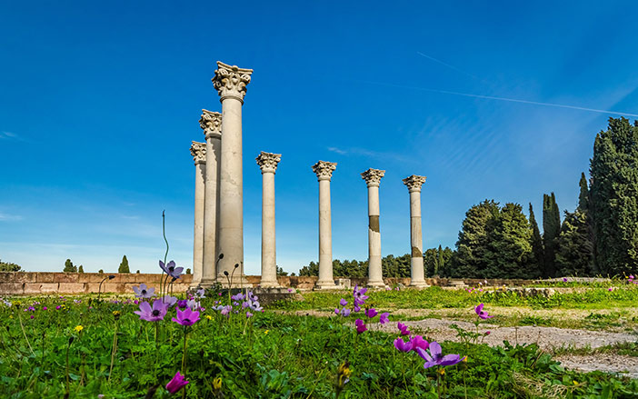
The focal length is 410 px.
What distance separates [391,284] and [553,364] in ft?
106

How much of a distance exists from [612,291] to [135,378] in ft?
76.7

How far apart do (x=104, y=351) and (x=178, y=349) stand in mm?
993

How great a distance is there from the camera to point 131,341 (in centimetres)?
424

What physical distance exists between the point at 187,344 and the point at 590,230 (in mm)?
52755

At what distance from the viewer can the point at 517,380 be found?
421cm

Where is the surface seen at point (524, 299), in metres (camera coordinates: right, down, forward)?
(9.26, 4.50, 18.33)

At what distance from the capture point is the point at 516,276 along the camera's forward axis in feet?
165

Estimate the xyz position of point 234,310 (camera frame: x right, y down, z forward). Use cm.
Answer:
(-145, 191, 704)

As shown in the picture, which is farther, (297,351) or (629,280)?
(629,280)

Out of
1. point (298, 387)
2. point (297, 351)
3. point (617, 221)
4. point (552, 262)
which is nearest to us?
point (298, 387)

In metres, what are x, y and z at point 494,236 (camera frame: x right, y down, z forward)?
(22.84, 4.84, 52.94)

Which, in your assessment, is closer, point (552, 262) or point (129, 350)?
point (129, 350)

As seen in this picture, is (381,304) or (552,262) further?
(552,262)

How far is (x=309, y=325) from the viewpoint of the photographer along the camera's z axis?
773 cm

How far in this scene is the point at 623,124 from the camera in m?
42.4

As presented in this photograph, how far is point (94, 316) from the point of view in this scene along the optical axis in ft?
26.8

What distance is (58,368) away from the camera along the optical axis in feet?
12.2

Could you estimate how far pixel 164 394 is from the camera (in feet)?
9.41

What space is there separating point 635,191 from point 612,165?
10.9 feet

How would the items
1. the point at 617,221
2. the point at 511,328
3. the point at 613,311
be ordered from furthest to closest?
the point at 617,221, the point at 613,311, the point at 511,328

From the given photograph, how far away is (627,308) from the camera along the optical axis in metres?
15.3

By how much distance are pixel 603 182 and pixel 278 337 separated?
46.5 m
